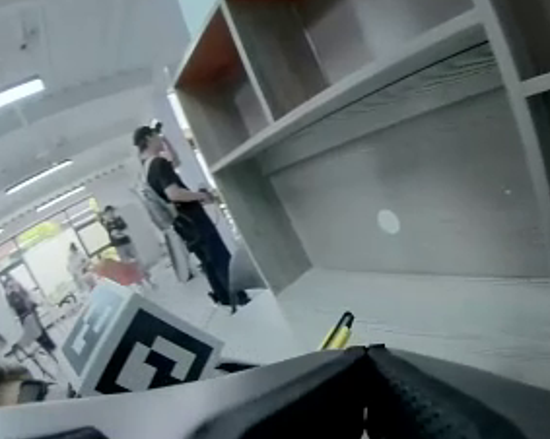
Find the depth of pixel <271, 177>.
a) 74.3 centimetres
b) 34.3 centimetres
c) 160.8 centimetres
a)
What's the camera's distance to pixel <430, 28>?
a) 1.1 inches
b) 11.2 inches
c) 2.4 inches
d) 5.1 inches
b)
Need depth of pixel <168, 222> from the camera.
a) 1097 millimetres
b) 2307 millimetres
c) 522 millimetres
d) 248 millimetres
b)
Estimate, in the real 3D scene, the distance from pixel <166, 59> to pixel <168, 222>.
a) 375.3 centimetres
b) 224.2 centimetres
b)
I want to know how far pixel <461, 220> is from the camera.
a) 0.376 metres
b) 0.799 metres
a)
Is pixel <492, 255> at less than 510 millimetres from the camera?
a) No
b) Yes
b)
